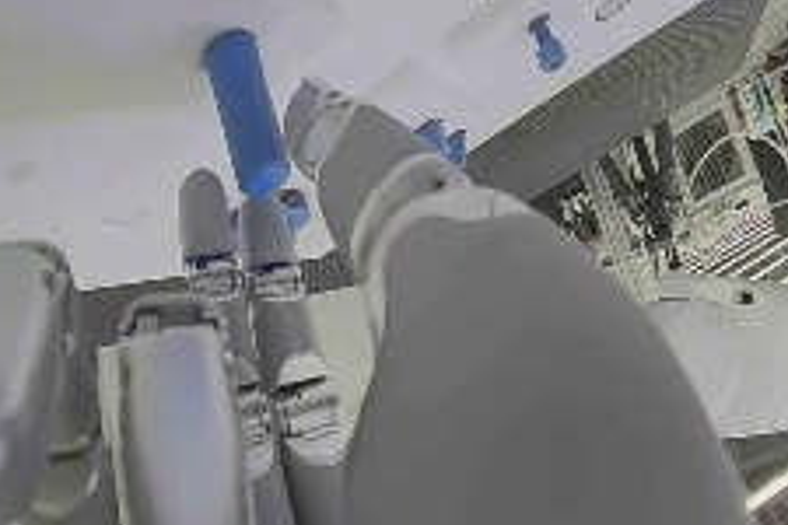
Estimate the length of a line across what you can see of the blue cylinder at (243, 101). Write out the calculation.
Real span ≈ 4.3 cm
Edge pixels: (225, 31), (268, 194)
Span in pixels = √((268 − 225)² + (194 − 31)²) = 169 px
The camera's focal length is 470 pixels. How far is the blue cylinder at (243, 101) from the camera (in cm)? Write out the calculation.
Depth = focal length × real span ÷ span in pixels = 470 × 4.3 ÷ 169 = 12.0 cm
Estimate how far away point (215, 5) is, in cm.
11.5
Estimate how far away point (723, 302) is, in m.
0.33
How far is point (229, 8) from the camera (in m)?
0.12
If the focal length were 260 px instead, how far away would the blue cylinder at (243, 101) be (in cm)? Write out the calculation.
Depth = focal length × real span ÷ span in pixels = 260 × 4.3 ÷ 169 = 6.6 cm
